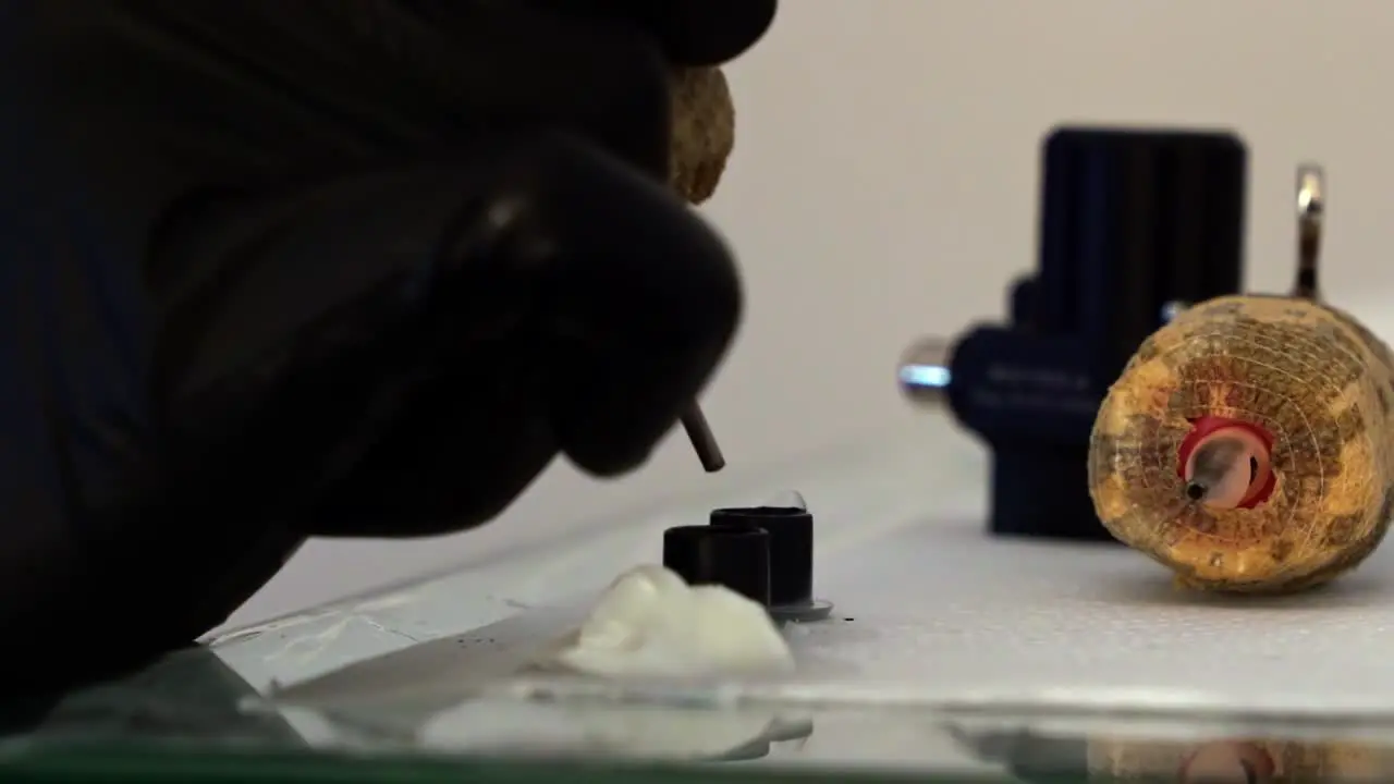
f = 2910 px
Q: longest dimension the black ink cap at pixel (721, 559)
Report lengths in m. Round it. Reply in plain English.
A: My estimate is 0.01 m.
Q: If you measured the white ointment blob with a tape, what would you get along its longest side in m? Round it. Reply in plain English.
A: 0.02 m or so.
